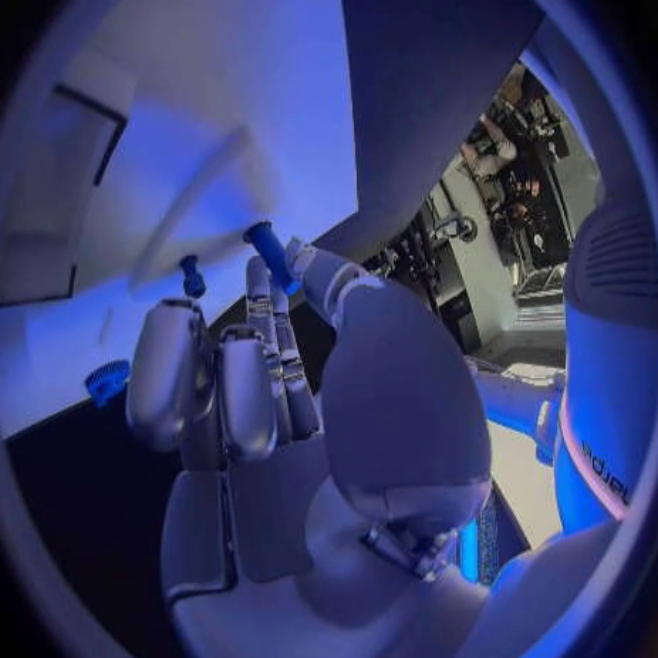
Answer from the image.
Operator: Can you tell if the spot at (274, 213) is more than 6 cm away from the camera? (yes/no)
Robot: yes
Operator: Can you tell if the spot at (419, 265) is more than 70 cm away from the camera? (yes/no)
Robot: no
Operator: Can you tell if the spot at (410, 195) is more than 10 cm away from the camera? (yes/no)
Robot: yes
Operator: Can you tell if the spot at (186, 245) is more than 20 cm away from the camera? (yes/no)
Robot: no
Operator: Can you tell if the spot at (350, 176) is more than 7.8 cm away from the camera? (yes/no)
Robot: yes
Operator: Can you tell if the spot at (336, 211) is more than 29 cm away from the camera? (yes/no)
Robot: no
